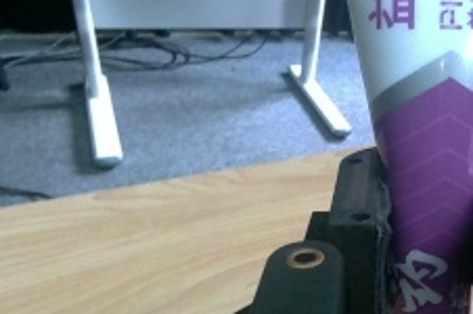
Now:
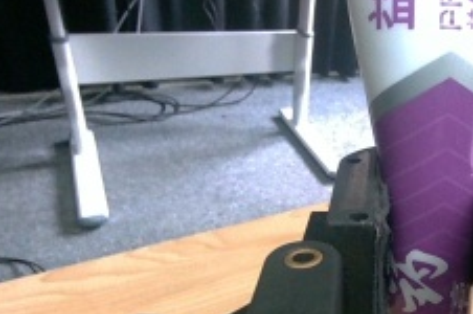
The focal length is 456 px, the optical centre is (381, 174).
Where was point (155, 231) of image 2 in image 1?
[166, 175]
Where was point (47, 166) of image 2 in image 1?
[62, 107]
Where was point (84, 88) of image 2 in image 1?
[99, 33]
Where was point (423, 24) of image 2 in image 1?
moved
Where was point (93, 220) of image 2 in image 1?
[107, 161]
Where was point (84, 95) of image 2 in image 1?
[99, 40]
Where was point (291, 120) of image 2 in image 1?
[300, 77]
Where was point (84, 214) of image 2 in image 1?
[99, 155]
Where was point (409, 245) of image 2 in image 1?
moved
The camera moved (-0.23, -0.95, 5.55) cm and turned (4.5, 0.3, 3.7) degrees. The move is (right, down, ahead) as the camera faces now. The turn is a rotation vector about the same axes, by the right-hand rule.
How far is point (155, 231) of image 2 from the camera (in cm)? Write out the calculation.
Same point in image 1: (166, 175)
Lens distortion: small
Corrected for the turn = (166, 175) rotated by (-4.5, -0.3, -3.7) degrees = (164, 225)
Shift in x = 164 - 155 = 9 px, too small to triangulate
Depth by eye ~ 125.8 cm
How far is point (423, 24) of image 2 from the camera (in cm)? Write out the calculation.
Same point in image 1: it moved, so can't triangulate
Depth by eye ~ 7.9 cm
